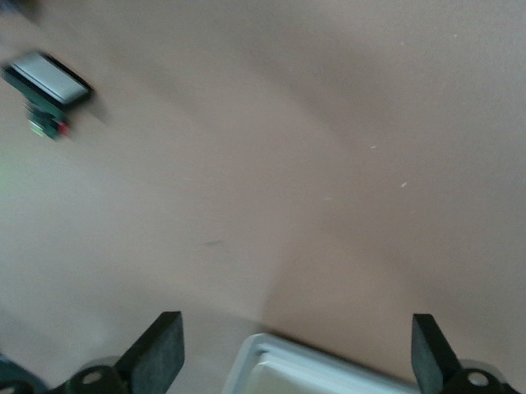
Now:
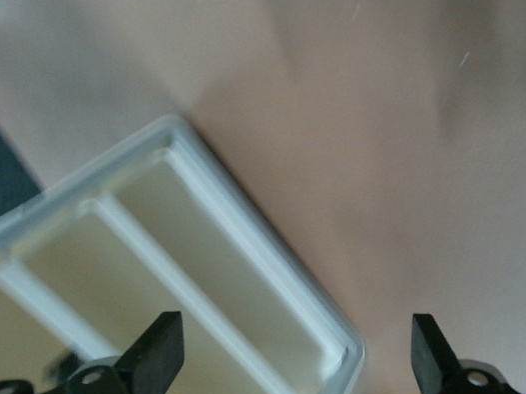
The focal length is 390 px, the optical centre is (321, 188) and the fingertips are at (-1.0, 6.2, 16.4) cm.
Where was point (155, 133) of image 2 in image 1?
[247, 356]
